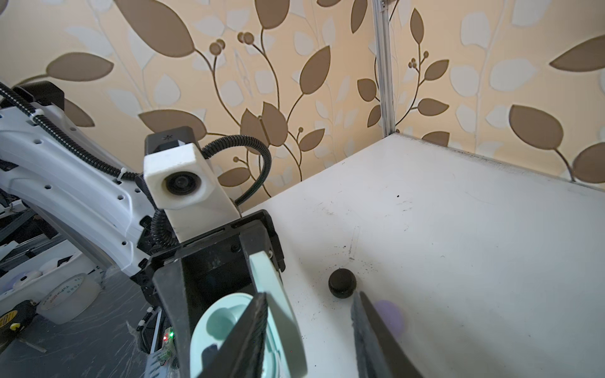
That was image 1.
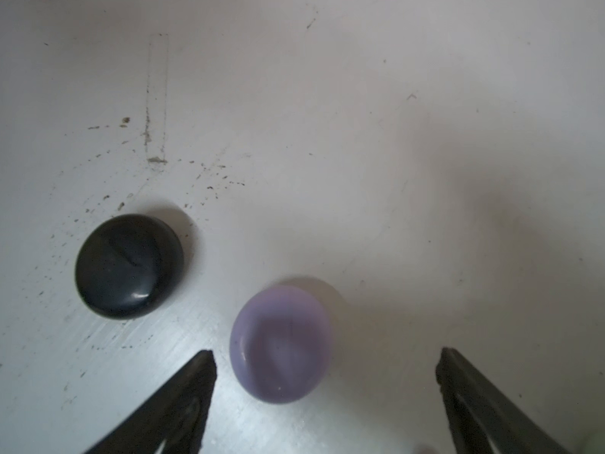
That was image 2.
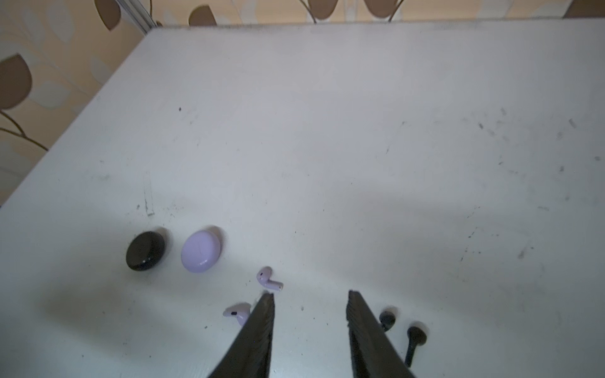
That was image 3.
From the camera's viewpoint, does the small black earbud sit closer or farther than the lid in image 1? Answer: farther
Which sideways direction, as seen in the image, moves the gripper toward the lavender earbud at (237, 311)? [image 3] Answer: left
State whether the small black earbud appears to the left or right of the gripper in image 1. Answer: right
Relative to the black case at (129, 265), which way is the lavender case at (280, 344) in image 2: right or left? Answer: right
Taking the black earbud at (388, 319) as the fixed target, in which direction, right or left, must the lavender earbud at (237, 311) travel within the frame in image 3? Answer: right
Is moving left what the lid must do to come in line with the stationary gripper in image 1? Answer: no
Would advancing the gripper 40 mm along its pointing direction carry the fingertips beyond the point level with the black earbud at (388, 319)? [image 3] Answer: no
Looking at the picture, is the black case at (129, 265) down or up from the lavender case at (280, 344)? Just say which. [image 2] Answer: up
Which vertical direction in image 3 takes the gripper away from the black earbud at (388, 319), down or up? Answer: up
